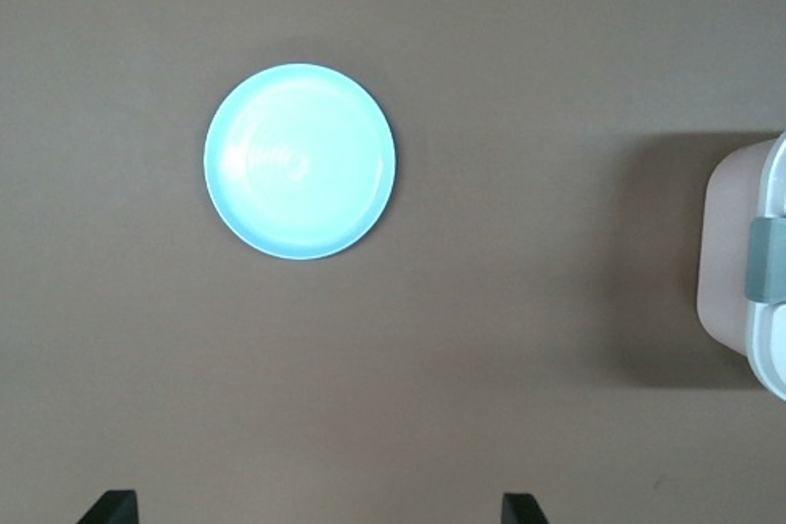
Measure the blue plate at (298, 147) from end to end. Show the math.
Real size ≈ 18.5 cm
Endpoints: (300, 64), (300, 258)
Size in the image = 258 − 64 = 194 px
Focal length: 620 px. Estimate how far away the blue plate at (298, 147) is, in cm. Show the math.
Distance from the camera = focal length × real size ÷ size in the image = 620 × 18.5 ÷ 194 = 59.1 cm
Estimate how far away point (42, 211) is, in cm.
62.5
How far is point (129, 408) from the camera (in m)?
0.655
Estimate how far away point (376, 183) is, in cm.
60.2
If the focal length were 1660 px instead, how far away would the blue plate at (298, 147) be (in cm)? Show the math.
Distance from the camera = focal length × real size ÷ size in the image = 1660 × 18.5 ÷ 194 = 158.3 cm
